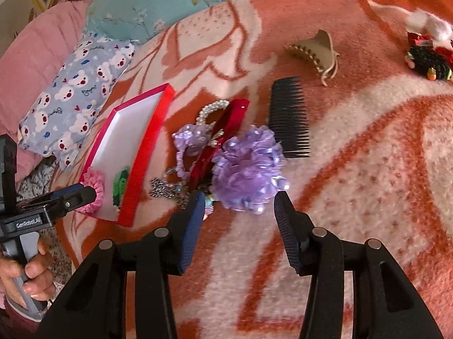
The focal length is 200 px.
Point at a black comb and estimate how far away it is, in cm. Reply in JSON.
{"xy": [288, 124], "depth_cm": 20.6}
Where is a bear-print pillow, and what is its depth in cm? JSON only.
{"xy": [102, 68], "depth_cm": 53.0}
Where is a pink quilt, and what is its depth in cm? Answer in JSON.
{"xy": [395, 170], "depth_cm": 12.4}
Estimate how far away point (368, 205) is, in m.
0.120
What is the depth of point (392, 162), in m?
0.129
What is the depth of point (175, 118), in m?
0.335
